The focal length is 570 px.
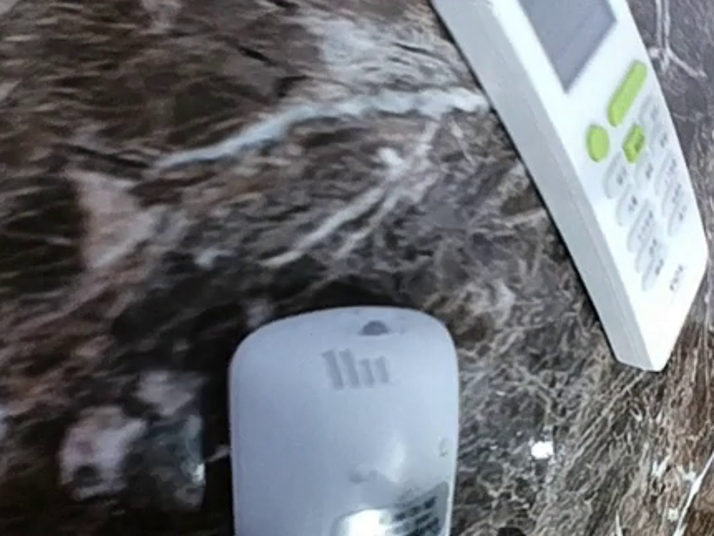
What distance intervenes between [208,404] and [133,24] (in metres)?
0.063

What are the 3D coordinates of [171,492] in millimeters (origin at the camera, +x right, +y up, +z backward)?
(-32, -38, -89)

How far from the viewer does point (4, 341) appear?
71mm

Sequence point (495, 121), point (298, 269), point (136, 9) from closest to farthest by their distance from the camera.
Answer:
1. point (136, 9)
2. point (298, 269)
3. point (495, 121)

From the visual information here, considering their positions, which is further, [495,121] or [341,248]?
[495,121]

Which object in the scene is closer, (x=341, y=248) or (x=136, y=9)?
(x=136, y=9)

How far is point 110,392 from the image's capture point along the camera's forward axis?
0.082 m

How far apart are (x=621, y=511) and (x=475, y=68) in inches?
6.98

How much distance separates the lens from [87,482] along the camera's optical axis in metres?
0.080

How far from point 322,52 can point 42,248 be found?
0.059 meters

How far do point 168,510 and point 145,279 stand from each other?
0.133 feet

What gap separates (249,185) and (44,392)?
0.154ft

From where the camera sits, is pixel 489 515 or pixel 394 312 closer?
pixel 394 312

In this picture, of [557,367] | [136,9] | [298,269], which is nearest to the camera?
[136,9]

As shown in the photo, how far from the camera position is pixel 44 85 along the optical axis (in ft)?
0.233

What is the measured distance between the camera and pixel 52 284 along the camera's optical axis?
75mm

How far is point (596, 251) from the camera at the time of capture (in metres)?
0.137

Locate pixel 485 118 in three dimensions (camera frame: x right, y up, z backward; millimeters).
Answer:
(29, 34, -124)

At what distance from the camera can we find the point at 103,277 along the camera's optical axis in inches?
3.15

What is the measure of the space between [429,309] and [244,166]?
50mm

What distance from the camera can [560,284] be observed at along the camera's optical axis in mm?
147

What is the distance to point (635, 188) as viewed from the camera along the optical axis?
136 millimetres

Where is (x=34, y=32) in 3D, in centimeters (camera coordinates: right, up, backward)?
(-4.7, 3.4, -6.9)
